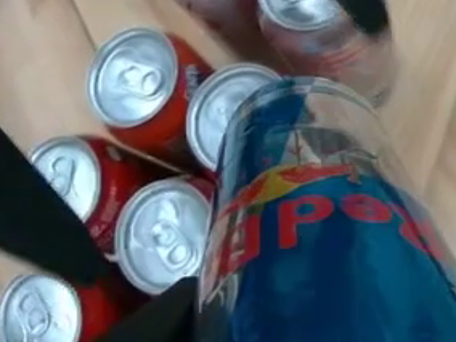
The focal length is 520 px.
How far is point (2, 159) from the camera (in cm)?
12.2
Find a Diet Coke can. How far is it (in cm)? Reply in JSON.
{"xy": [318, 42], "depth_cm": 24.9}
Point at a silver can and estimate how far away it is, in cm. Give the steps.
Location: (236, 81)
Edge pixels: (192, 149), (252, 64)
Span in the image = √((252 − 192)² + (149 − 64)²) = 104 px
Real span ≈ 5.0 cm
Depth = focal length × real span / span in the image = 520 × 5.0 / 104 = 25.0 cm
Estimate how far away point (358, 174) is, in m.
0.097
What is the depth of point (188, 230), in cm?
24.4
